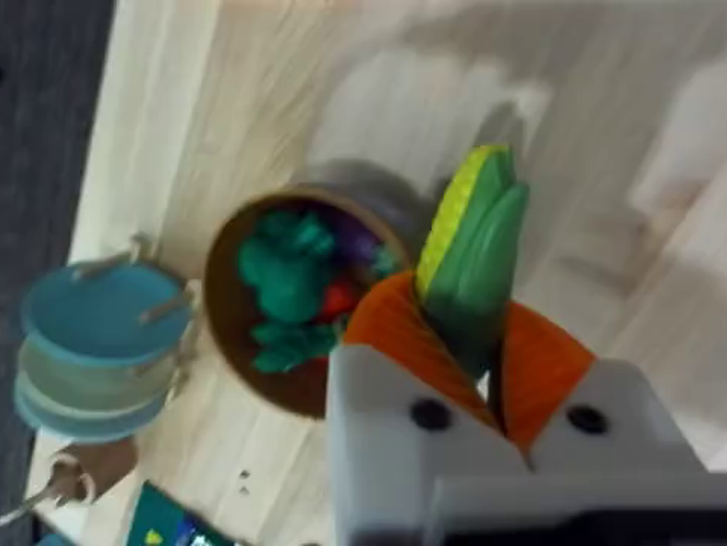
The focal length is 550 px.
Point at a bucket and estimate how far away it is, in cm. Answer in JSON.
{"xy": [220, 296], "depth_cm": 33.8}
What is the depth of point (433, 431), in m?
0.130
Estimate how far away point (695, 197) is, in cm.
30.1
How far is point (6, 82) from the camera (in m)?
1.688
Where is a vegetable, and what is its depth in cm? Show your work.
Pixel: (474, 251)
Opposite edges: (423, 248), (514, 270)
Span in the image = √((514 - 423)² + (270 - 248)²) = 94 px
Real span ≈ 3.0 cm
Distance from the camera = focal length × real span / span in the image = 550 × 3.0 / 94 = 17.6 cm
